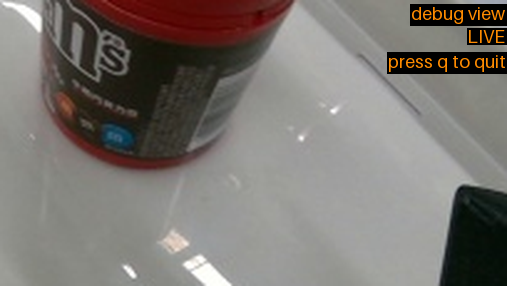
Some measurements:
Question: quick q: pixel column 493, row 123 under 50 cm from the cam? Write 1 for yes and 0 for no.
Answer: 1

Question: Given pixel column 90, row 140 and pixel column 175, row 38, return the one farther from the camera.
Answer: pixel column 90, row 140

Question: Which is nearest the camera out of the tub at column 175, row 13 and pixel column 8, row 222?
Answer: tub at column 175, row 13

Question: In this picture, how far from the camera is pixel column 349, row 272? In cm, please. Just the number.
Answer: 18.2

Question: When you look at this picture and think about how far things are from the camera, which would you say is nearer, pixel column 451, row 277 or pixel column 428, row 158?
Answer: pixel column 451, row 277

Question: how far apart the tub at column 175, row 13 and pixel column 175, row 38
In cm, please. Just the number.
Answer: 0.7

